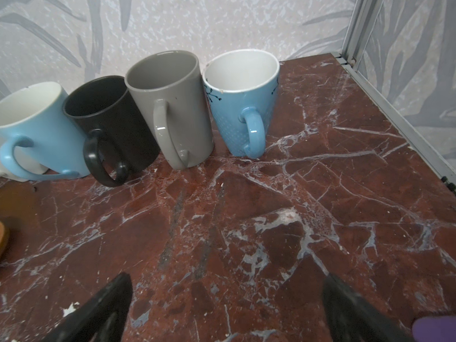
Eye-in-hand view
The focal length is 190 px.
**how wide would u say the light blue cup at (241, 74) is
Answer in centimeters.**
~7.1 cm

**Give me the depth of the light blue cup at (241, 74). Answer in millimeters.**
~236 mm

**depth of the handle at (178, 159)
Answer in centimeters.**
~20.0 cm

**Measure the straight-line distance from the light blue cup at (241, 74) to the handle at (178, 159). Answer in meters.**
~0.127 m

